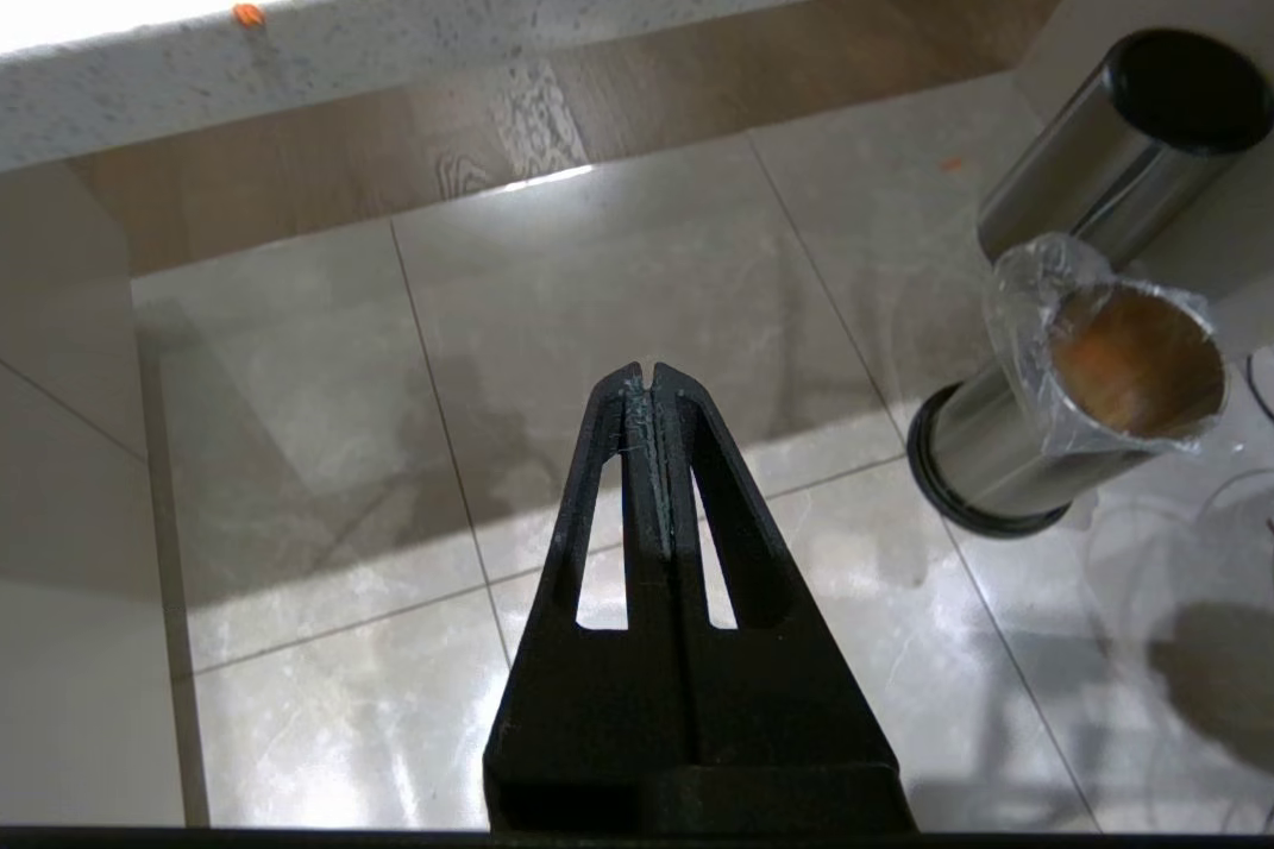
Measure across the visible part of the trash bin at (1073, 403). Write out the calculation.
Actual size ~ 35.6 cm
Endpoints: (1002, 537), (1139, 282)
Size in pixels = sqrt((1139 - 1002)**2 + (537 - 282)**2) = 289 px
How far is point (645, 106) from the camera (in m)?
1.304
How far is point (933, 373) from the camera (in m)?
1.120
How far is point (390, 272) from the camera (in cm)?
116.1
